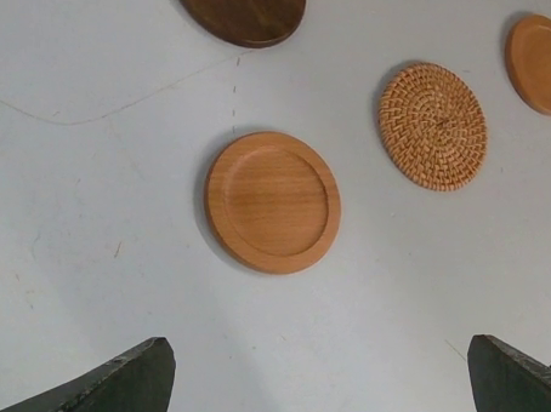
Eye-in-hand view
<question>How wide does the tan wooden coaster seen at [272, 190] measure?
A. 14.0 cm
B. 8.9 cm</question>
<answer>B</answer>
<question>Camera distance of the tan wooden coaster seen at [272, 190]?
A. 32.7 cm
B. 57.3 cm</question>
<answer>A</answer>
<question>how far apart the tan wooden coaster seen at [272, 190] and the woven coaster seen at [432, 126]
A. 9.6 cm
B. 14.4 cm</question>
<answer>B</answer>
